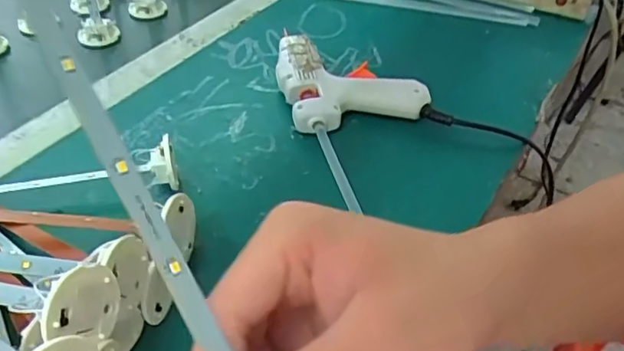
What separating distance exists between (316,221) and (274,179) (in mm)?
213

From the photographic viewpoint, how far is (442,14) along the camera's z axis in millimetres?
603

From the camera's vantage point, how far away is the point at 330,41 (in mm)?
553

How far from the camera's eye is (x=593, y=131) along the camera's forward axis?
1.669 m

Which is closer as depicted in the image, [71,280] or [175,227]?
[71,280]

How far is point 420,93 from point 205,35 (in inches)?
8.75

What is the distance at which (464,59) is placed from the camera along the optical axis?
0.550 meters

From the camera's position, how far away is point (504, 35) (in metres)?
0.584

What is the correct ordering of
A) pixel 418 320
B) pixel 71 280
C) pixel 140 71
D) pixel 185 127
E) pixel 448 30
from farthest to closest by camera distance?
pixel 448 30
pixel 140 71
pixel 185 127
pixel 71 280
pixel 418 320

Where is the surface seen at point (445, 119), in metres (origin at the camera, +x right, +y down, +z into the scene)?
(0.105, -0.044, 0.449)

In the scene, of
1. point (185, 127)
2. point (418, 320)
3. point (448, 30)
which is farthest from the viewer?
point (448, 30)

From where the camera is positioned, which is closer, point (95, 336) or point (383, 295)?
point (383, 295)

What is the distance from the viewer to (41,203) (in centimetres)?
37.9

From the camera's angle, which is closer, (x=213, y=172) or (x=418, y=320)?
(x=418, y=320)

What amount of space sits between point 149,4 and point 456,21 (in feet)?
1.065

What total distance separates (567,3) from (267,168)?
38.9 centimetres

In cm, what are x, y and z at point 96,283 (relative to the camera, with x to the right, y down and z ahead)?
(-8.9, 4.5, 23.7)

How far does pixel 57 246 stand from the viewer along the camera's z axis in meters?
0.329

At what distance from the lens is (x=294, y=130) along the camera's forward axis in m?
0.446

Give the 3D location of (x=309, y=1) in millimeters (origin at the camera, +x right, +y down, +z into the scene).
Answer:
(-3, -186, 612)

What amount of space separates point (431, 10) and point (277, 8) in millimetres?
164

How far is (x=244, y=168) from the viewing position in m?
0.419

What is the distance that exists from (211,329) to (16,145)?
339 mm
